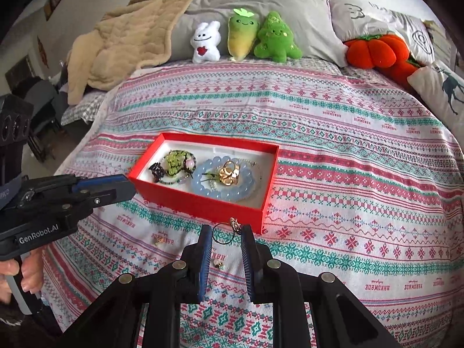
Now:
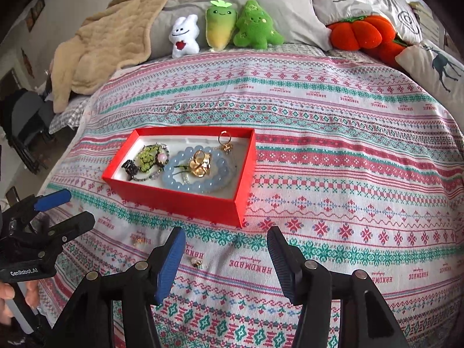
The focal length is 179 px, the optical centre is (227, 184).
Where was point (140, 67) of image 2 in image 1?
[161, 68]
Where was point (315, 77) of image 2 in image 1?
[332, 96]
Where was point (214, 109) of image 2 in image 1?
[237, 120]
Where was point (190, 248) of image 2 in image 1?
[213, 250]
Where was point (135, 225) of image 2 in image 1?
[156, 226]
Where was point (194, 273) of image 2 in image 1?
[215, 273]
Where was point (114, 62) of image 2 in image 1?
[133, 60]
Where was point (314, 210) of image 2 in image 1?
[325, 222]
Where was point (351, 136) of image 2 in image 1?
[361, 157]
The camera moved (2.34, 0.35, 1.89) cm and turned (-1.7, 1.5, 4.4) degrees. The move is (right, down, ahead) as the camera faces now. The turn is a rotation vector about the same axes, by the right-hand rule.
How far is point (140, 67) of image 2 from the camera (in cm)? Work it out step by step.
In image 1: (161, 68)
Lens distortion: too large to triangulate
Depth ~ 45.6 cm
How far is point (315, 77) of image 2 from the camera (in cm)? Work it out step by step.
In image 1: (332, 96)
Lens distortion: too large to triangulate
Depth ~ 28.9 cm
